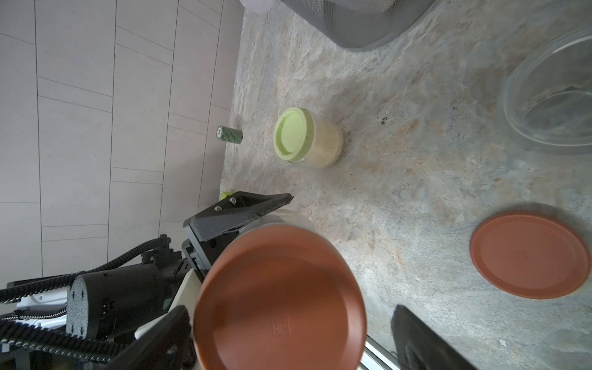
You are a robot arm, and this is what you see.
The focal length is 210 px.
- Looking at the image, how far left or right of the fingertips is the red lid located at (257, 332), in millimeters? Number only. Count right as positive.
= -14
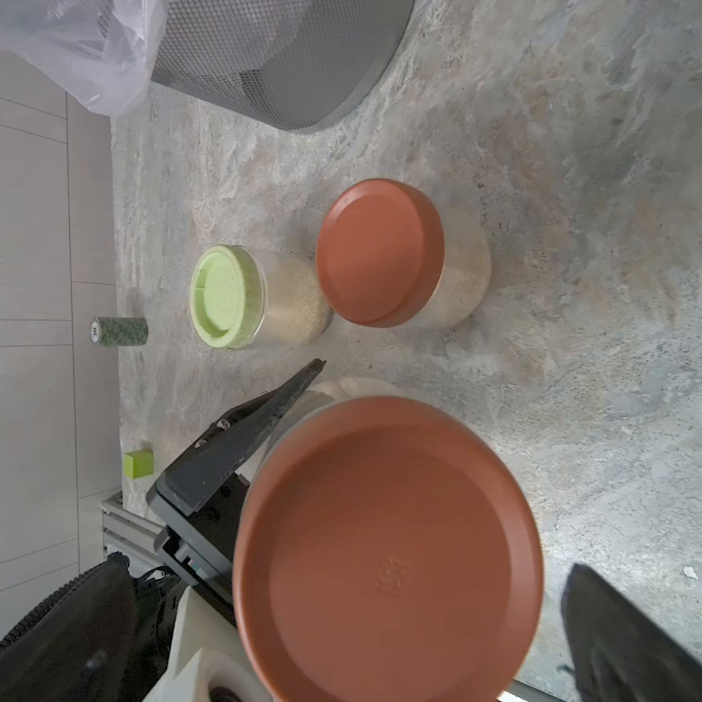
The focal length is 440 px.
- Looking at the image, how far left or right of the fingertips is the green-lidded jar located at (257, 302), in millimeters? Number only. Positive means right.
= -70
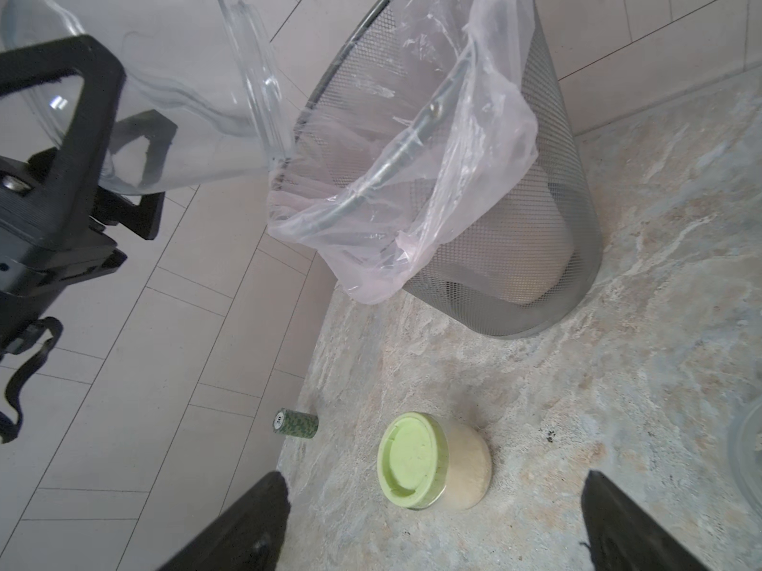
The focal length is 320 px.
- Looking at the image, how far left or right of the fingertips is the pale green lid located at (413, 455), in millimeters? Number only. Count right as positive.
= -17
